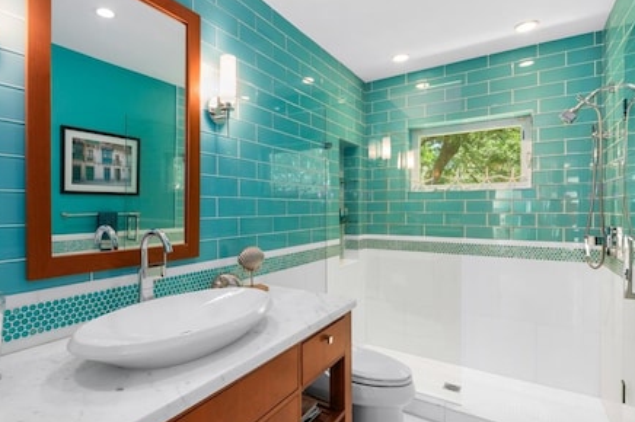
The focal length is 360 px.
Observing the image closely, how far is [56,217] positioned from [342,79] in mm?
2553

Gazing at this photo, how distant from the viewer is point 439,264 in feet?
9.61

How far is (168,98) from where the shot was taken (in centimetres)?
149

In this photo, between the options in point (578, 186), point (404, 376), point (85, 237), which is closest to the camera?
point (85, 237)

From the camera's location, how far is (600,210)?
260 centimetres

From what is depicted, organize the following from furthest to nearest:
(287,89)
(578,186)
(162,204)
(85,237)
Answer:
(578,186)
(287,89)
(162,204)
(85,237)

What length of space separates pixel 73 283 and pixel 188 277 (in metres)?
0.52

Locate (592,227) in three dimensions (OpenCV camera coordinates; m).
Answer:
(1.77, 0.11, 2.66)

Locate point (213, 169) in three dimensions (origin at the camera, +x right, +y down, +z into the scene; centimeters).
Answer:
(-53, -21, 174)

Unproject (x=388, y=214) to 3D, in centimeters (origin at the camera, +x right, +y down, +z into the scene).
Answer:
(56, 3, 315)

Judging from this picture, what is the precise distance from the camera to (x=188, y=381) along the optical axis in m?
0.84

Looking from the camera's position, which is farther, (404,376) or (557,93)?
(557,93)

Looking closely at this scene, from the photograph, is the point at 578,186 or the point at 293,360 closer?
the point at 293,360

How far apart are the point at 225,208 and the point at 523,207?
2.25 m

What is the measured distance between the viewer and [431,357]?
2.88 m

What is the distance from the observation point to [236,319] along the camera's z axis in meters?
1.01

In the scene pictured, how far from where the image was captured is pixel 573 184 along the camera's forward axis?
2784mm

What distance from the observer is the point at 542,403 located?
8.41ft

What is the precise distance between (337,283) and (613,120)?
192 centimetres

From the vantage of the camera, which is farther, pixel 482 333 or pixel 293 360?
pixel 482 333

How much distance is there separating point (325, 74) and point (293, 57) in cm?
47

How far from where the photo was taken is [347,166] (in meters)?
3.21

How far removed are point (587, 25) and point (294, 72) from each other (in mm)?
1934
